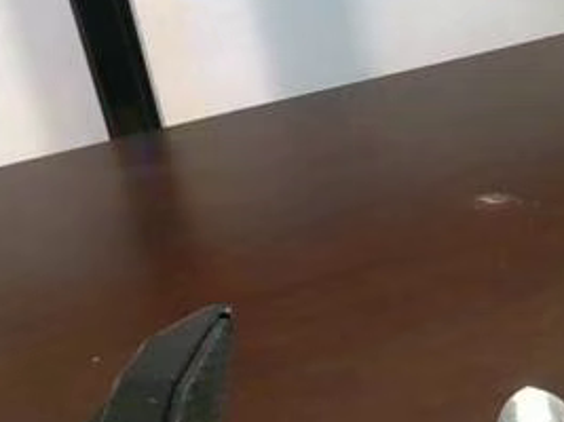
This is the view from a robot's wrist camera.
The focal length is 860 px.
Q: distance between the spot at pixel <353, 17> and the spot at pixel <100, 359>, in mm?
644

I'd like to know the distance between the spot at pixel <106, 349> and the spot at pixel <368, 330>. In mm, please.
125

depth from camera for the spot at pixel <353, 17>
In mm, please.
952

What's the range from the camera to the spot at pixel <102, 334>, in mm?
418

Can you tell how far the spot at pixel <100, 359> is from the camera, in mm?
398

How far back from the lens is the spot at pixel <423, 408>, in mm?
318

